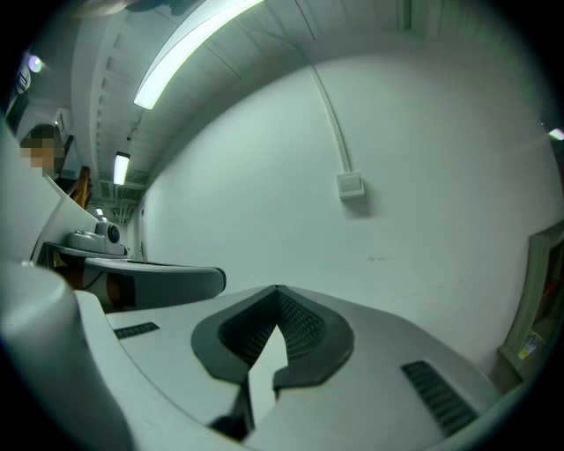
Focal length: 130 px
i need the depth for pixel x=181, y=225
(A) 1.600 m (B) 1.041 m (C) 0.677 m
(B) 1.041 m
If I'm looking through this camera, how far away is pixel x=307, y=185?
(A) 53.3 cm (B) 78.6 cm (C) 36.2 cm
(A) 53.3 cm
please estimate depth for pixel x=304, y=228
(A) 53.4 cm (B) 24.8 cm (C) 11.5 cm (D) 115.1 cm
(A) 53.4 cm
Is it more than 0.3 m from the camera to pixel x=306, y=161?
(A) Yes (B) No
(A) Yes
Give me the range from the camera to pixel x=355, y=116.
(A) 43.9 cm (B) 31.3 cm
(A) 43.9 cm
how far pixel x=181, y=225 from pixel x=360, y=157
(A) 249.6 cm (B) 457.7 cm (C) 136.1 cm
(C) 136.1 cm
